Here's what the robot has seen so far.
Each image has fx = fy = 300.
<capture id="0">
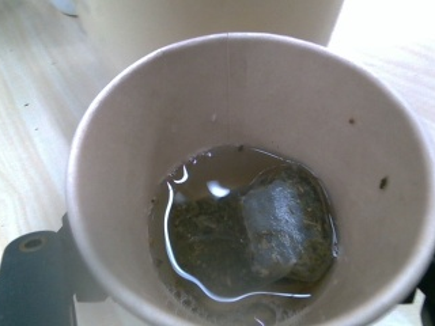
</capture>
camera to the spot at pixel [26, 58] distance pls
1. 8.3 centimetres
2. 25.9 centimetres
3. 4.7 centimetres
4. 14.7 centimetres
2
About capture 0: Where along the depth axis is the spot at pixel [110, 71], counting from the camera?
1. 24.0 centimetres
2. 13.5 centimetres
1
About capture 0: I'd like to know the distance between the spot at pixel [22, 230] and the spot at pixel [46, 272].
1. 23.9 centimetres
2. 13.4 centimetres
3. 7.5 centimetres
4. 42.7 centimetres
2
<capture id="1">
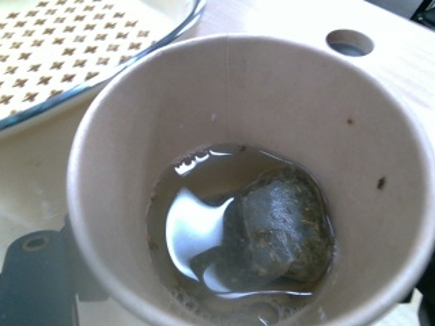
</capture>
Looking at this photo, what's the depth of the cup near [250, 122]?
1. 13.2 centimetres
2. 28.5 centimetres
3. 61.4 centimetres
1
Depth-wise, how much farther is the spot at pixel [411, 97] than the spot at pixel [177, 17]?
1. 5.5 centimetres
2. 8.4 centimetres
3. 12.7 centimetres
3
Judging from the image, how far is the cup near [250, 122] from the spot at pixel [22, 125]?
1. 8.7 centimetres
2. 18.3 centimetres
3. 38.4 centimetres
1
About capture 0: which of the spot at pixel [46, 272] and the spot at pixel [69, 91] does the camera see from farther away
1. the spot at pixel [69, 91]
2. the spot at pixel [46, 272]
1
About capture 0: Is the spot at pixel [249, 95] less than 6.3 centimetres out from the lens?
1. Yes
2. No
2
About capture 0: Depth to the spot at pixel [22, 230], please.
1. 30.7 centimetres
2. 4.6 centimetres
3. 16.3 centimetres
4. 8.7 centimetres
3
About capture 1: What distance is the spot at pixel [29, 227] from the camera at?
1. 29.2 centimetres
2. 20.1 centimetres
2
